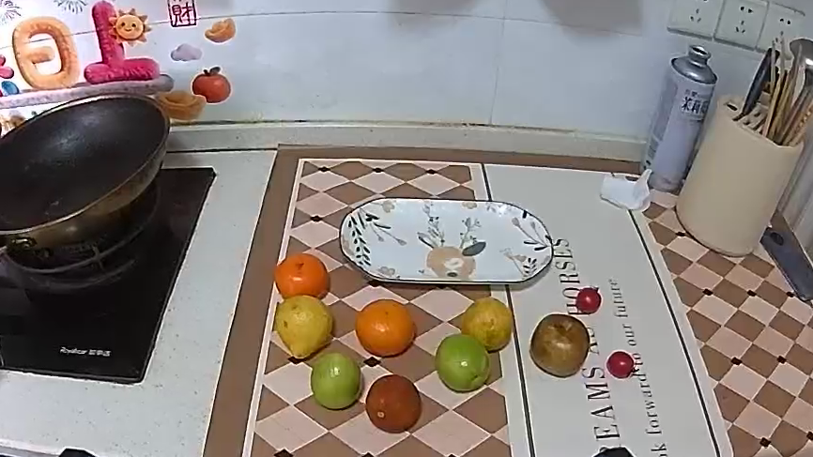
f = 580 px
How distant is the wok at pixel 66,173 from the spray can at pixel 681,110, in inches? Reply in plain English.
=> The segment joining the spray can at pixel 681,110 and the wok at pixel 66,173 has a length of 36.8 in.
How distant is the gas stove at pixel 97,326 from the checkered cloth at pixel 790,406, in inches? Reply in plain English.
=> The segment joining the checkered cloth at pixel 790,406 and the gas stove at pixel 97,326 has a length of 34.7 in.
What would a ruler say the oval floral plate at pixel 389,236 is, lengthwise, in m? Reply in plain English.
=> The estimated length of the oval floral plate at pixel 389,236 is 0.280 m.
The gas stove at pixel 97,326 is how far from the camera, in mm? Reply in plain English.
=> The distance between the lens and the gas stove at pixel 97,326 is 668 mm.
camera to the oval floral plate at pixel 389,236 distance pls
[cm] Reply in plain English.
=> Seen from the camera, the oval floral plate at pixel 389,236 lies at a depth of 76.3 cm.
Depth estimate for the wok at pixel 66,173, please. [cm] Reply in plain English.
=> Measured from the camera, the wok at pixel 66,173 is 77.8 cm away.
